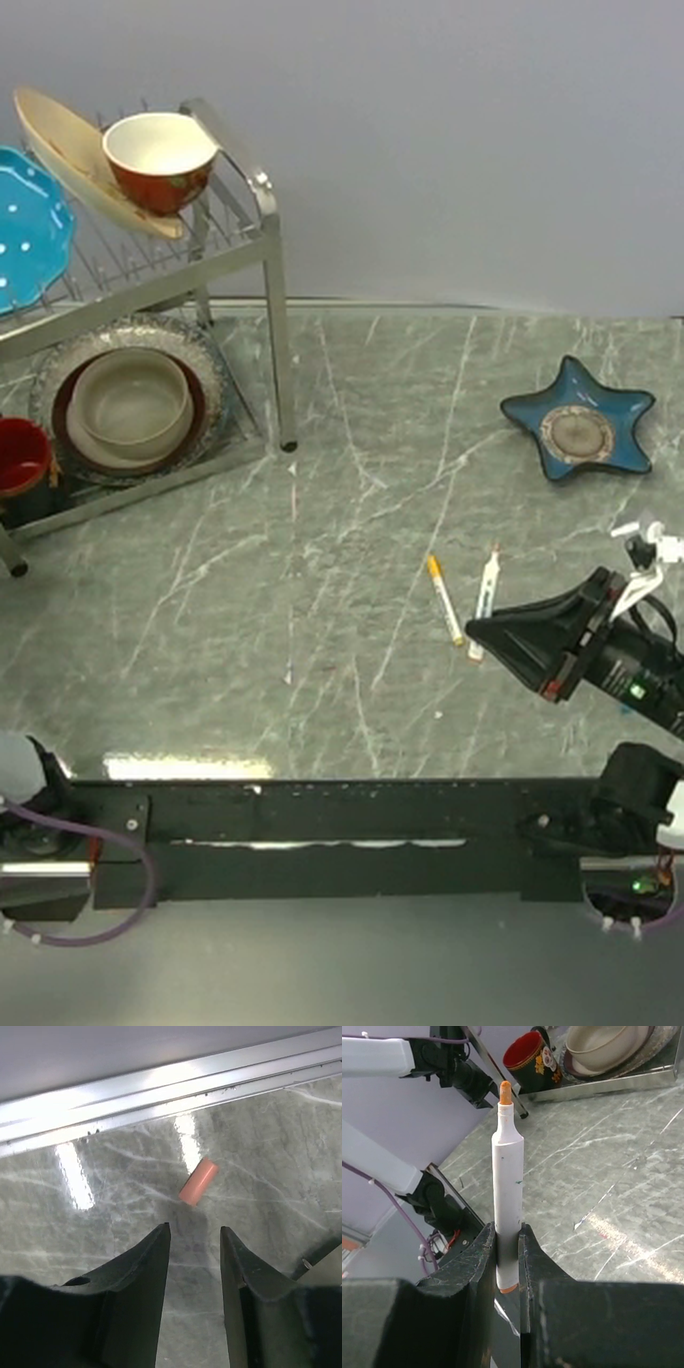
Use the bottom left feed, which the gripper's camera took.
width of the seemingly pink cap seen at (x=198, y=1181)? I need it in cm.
around 1.3 cm
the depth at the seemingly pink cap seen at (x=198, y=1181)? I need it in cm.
around 18.0 cm
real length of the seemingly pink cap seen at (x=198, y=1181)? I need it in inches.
around 1.2 in
